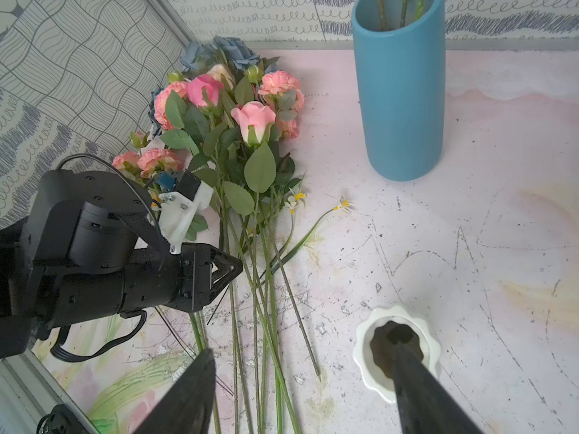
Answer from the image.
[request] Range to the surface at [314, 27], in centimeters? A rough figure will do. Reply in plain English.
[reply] From where the picture was taken, the surface at [314, 27] is about 53 centimeters away.
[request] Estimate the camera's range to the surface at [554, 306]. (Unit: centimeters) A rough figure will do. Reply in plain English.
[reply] Seen from the camera, the surface at [554, 306] lies at a depth of 28 centimeters.
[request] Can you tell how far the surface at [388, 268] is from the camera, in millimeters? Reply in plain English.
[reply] Looking through the camera, the surface at [388, 268] is about 356 millimeters away.
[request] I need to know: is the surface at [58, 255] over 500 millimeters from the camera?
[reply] No.
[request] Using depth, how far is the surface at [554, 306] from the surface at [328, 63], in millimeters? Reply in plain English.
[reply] Between the surface at [554, 306] and the surface at [328, 63], the distance is 467 millimeters.
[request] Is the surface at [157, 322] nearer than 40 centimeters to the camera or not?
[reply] No.
